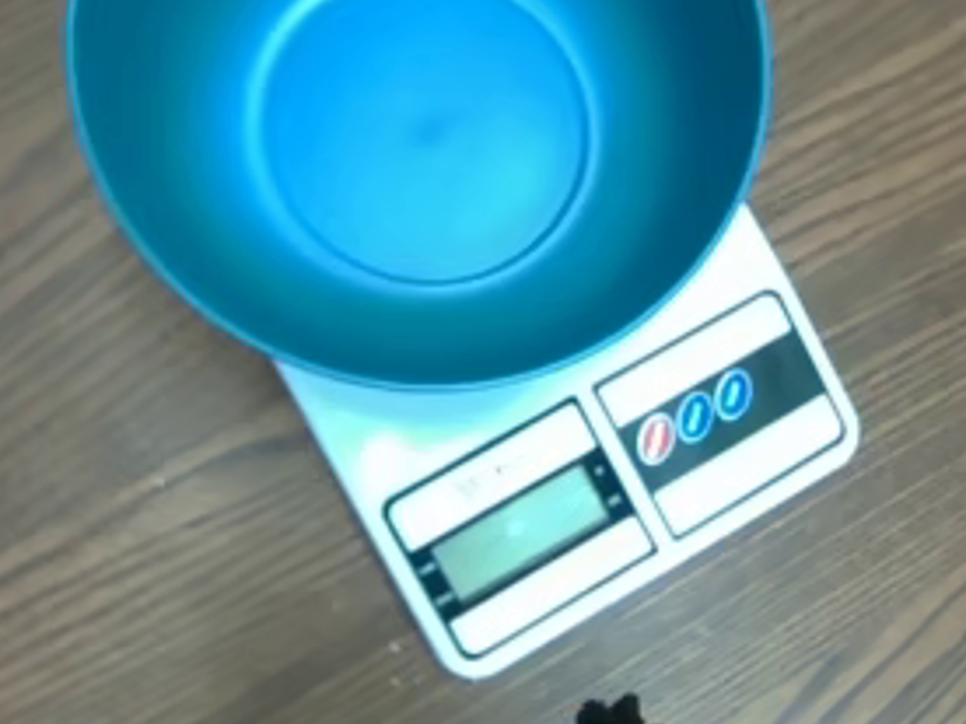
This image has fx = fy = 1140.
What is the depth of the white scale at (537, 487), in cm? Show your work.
Actual span ≈ 15.0 cm
Edge pixels: (368, 530), (795, 305)
Apparent span = √((795 - 368)² + (530 - 305)²) = 483 px
Distance from the camera = focal length · actual span / apparent span = 1140 · 15.0 / 483 = 35.4 cm
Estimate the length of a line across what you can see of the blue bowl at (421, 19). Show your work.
Actual span ≈ 16.6 cm
Edge pixels: (71, 69), (768, 69)
Apparent span = 768 - 71 = 697 px
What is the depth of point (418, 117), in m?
0.335
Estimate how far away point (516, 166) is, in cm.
33.8
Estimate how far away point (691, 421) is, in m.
0.357
